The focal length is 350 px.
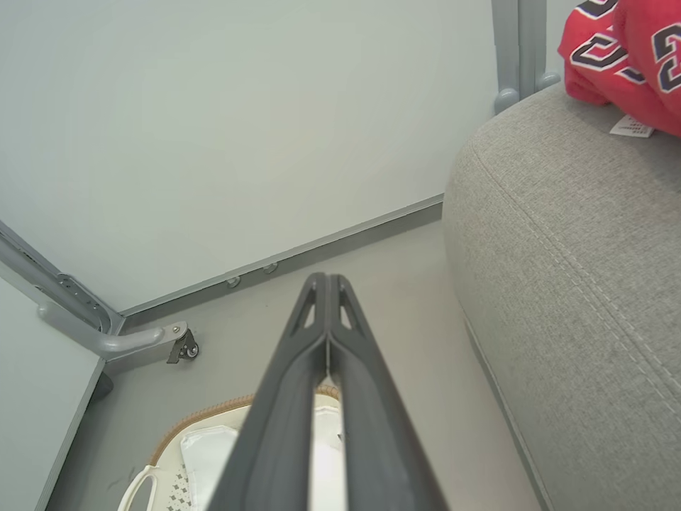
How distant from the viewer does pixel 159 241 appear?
28.02 inches

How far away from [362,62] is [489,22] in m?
0.20

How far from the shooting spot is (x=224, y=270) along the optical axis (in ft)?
2.57

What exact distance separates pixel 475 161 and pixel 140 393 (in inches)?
31.33

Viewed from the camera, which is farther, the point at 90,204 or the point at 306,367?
the point at 90,204

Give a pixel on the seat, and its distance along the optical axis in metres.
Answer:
[606,283], 0.205 metres

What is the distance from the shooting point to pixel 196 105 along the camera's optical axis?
552 millimetres

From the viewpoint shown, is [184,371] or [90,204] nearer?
[90,204]

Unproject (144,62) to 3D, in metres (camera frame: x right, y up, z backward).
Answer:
(-0.299, 0.296, -0.500)

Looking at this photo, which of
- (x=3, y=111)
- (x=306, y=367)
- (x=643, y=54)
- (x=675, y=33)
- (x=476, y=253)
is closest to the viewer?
(x=306, y=367)

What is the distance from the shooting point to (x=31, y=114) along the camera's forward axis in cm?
51.7

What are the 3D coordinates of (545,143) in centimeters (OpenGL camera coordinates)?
(16.6, 9.0, -28.9)

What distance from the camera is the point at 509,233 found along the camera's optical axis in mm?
279

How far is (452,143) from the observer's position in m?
0.65

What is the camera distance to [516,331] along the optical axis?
266mm

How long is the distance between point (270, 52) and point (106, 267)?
0.58 m

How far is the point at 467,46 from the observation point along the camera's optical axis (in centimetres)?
54.9

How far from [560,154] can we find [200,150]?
54.1 cm
